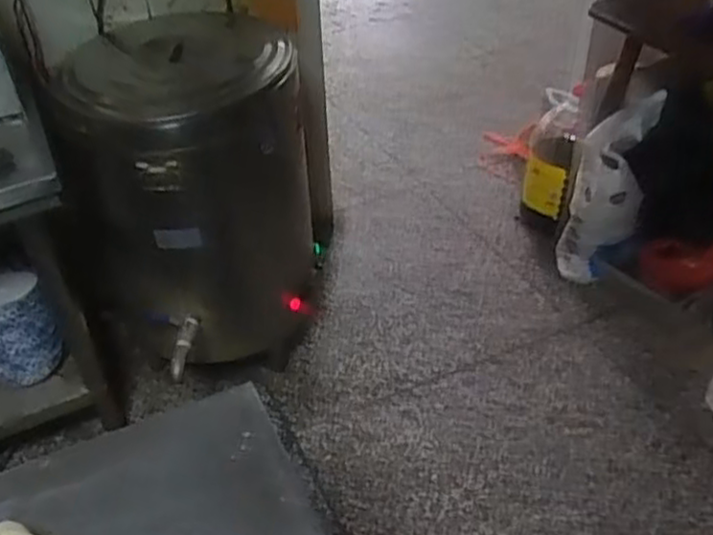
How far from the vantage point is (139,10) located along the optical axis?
71.39 inches

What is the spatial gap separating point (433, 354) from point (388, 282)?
36.8 centimetres

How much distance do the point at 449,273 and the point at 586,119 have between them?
63.6cm

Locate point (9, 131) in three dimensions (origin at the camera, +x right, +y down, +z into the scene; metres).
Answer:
(-0.730, -0.285, 1.444)

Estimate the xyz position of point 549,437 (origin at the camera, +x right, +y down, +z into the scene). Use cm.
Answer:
(48.5, 43.1, 187.3)

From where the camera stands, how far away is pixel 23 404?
173.2 cm

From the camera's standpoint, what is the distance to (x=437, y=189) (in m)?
2.850

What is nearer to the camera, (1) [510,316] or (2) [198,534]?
(2) [198,534]

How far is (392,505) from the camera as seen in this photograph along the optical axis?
1690 mm

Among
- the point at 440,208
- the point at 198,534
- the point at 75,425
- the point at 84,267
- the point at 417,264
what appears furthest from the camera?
the point at 440,208

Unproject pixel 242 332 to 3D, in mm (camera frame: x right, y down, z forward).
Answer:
(-301, 171, 1876)

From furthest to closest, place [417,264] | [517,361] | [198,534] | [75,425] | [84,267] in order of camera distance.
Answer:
1. [417,264]
2. [517,361]
3. [75,425]
4. [84,267]
5. [198,534]

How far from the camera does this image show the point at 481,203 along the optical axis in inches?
109.98

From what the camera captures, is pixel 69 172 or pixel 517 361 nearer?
pixel 69 172

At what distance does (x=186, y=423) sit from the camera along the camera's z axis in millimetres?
828

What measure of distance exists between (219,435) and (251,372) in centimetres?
118.7

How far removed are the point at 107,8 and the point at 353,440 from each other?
127.6cm

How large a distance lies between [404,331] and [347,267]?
0.364m

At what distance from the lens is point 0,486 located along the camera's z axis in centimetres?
77.7

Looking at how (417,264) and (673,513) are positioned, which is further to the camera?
(417,264)

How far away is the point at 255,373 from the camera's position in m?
1.988

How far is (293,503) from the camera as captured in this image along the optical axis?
0.747 metres

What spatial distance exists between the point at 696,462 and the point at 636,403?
202mm
